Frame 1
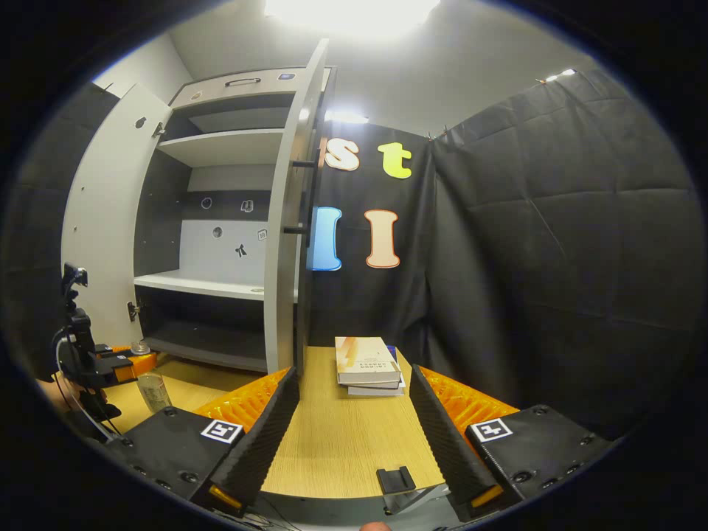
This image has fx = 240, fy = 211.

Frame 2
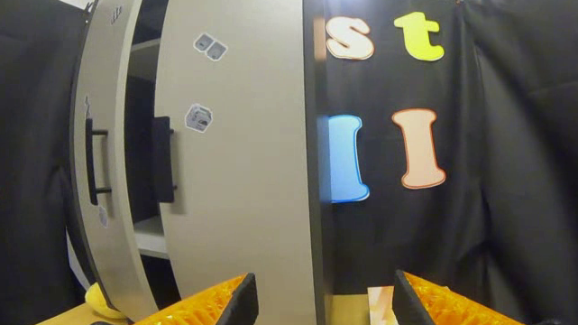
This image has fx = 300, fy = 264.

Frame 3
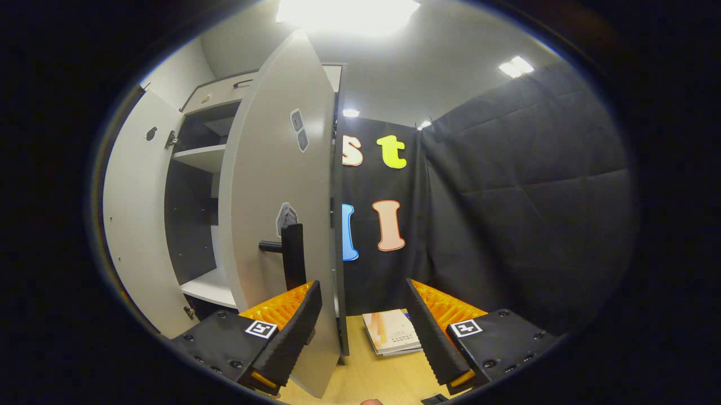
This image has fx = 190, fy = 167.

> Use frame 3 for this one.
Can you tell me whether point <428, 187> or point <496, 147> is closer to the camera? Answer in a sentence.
Point <496, 147> is the nearer one.
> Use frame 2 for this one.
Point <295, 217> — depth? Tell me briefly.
Roughly 41.9 centimetres.
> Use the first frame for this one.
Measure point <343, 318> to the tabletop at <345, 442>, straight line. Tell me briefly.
~72.3 centimetres
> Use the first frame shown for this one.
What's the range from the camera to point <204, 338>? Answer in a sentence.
Point <204, 338> sits about 55.5 centimetres away.
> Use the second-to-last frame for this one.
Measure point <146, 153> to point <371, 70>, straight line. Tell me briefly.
Looks like 82.5 centimetres.
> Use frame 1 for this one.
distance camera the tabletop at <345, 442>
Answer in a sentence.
I'd say 38.6 centimetres.
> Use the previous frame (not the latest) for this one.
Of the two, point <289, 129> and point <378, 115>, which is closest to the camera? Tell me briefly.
Going with point <289, 129>.
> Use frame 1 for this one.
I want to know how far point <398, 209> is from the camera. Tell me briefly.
Somewhere near 116.9 centimetres.
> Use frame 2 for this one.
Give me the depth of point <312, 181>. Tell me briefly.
Maybe 41.5 centimetres.
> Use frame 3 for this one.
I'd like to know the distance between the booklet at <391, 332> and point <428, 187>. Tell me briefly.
Around 93.4 centimetres, point to point.
